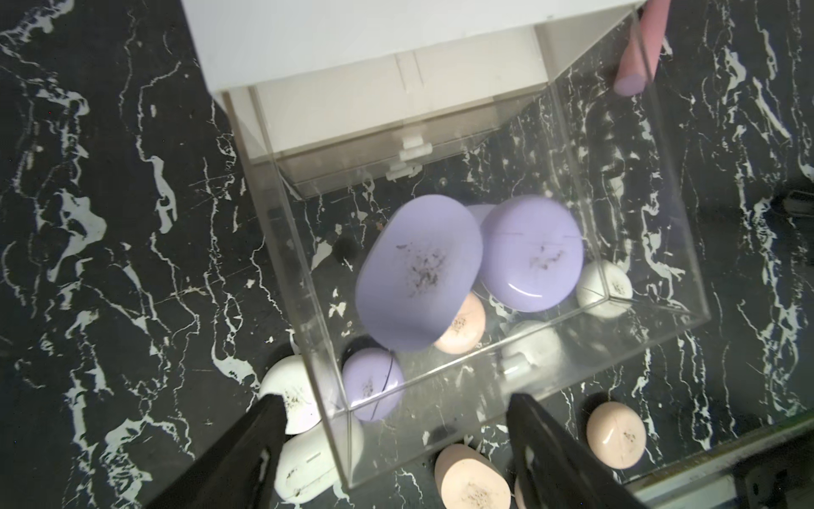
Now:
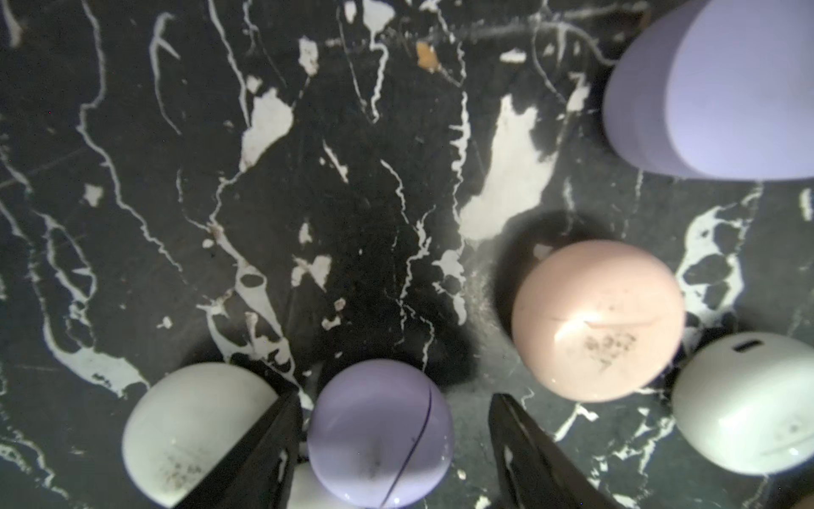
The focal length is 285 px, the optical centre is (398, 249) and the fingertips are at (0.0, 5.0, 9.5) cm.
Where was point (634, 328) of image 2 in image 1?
[464, 315]
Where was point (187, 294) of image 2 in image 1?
[282, 324]
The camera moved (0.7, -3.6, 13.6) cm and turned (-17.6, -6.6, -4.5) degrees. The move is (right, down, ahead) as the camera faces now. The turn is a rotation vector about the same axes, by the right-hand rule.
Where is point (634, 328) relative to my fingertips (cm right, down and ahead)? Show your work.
Match in image 1: (464, 315)
Lens distortion: small
With the camera's turn undone = (464, 315) rotated by (17.6, 6.6, 4.5) degrees = (496, 233)
Disparity in x = 496 - 634 = -138 px
Pixels from centre = 496 - 398 = 98 px
Depth = (focal length * move right - pixels from centre * move ahead) / disparity = (285 * 0.7 - 98 * 13.6) / (-138) = (199.5 - 1332.8) / (-138) = -1133.3 / (-138) = 8.2 cm
Right of the camera ~ 6.8 cm
Down from the camera ~ 2.1 cm
Offset = (right, down, depth) - fingertips = (6.8, 2.1, 8.2) - (0.0, 5.0, 9.5) = (6.8, -2.9, -1.3) cm
Between the fingers? no
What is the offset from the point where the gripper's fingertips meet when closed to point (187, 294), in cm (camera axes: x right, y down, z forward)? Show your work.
Match in image 1: (282, 324)
Lens distortion: small
With the camera's turn undone = (282, 324) rotated by (17.6, 6.6, 4.5) degrees = (320, 226)
Disparity in x = 320 - 187 = 133 px
Pixels from centre = 320 - 398 = -78 px
Depth = (focal length * move right - pixels from centre * move ahead) / disparity = (285 * 0.7 - (-78) * 13.6) / 133 = (199.5 - (-1060.8)) / 133 = 1260.3 / 133 = 9.5 cm
Right of the camera = (x - centre x) * depth / focal length = (187 - 398) * 9.5 / 285 = -7.0 cm
Down from the camera = (y - centre y) * depth / focal length = (294 - 249) * 9.5 / 285 = 1.5 cm
Offset = (right, down, depth) - fingertips = (-7.0, 1.5, 9.5) - (0.0, 5.0, 9.5) = (-7.0, -3.5, 0.0) cm
Between the fingers? no
